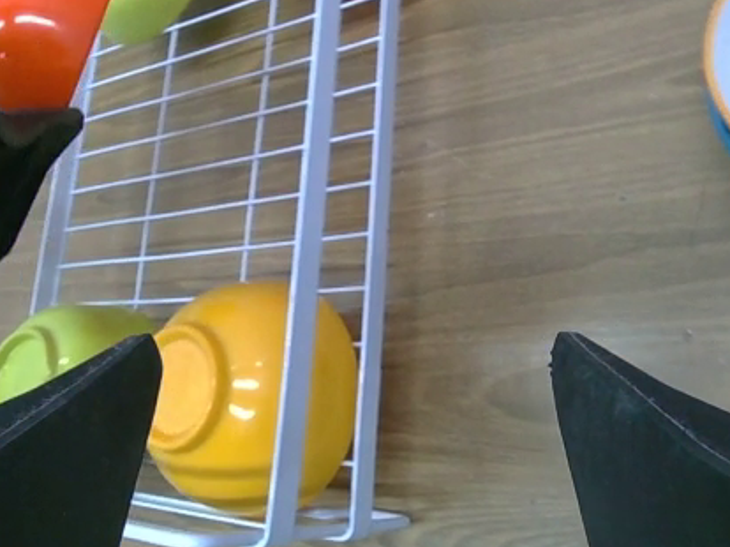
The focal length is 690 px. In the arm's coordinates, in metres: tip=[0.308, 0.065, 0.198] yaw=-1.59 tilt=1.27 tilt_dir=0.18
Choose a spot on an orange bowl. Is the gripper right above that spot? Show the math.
Orange bowl: at (25, 9)
Going straight down, the gripper lands at: (597, 423)
Gap right in the picture ≈ -0.167 m
Gap up in the picture ≈ 0.164 m
Picture right, in the arm's axes = (cos(yaw), sin(yaw)) = (cos(-1.59), sin(-1.59)) = (-0.019, -1.000)
Picture up, in the arm's axes = (-sin(yaw), cos(yaw)) = (1.000, -0.019)
Move = gap right × picture right + gap up × picture up = -0.167 × (-0.019, -1.000) + 0.164 × (1.000, -0.019) = (0.167, 0.164) m
Goal = tip + move = (0.308, 0.065) + (0.167, 0.164) = (0.475, 0.229) m
Length of the move = √(0.167² + 0.164²) = 0.234 m
Lined up (within 0.02 m)? 0.234 ≥ 0.02, so no
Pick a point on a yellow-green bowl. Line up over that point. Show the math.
Yellow-green bowl: at (55, 339)
Going straight down, the gripper lands at: (597, 423)
Gap right in the picture ≈ -0.246 m
Gap up in the picture ≈ 0.049 m
Picture right, in the arm's axes = (cos(yaw), sin(yaw)) = (cos(-1.59), sin(-1.59)) = (-0.019, -1.000)
Picture up, in the arm's axes = (-sin(yaw), cos(yaw)) = (1.000, -0.019)
Move = gap right × picture right + gap up × picture up = -0.246 × (-0.019, -1.000) + 0.049 × (1.000, -0.019) = (0.054, 0.245) m
Goal = tip + move = (0.308, 0.065) + (0.054, 0.245) = (0.362, 0.310) m
Length of the move = √(0.054² + 0.245²) = 0.251 m
Lined up before moving (within 0.02 m)? 0.251 ≥ 0.02, so no
